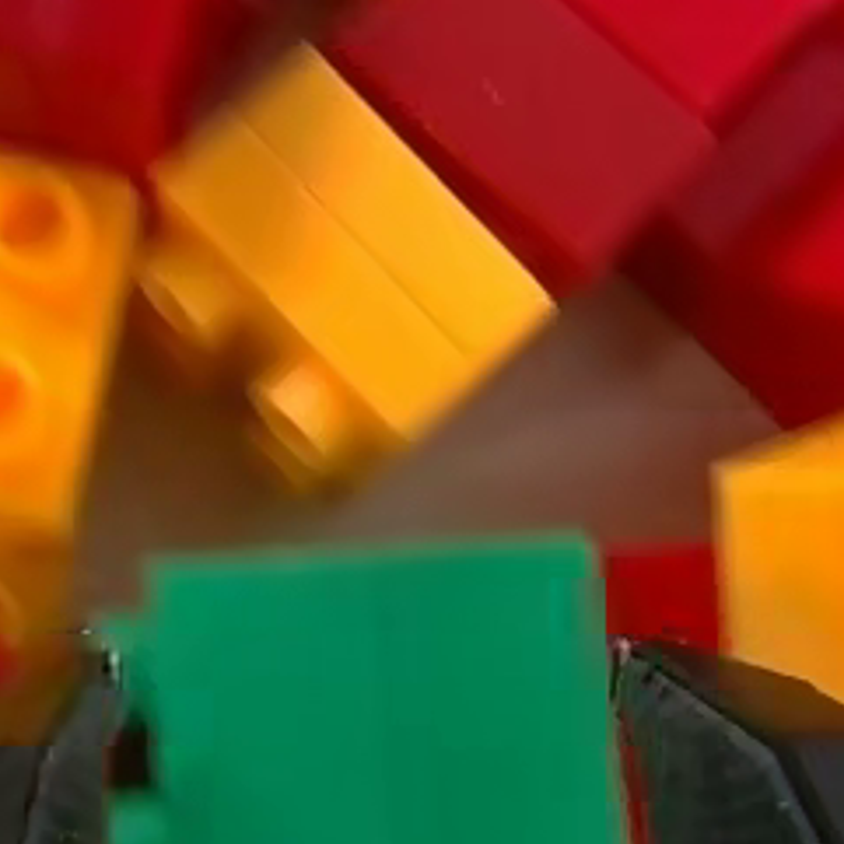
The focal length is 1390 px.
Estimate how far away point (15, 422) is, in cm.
10.7
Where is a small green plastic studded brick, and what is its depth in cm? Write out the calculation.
Location: (376, 719)
Endpoints: (151, 758), (616, 728)
Apparent size = √((616 - 151)² + (758 - 728)²) = 466 px
Physical size ≈ 3.6 cm
Distance = focal length × physical size / apparent size = 1390 × 3.6 / 466 = 10.7 cm
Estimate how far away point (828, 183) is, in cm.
12.8
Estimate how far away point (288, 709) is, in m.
0.11
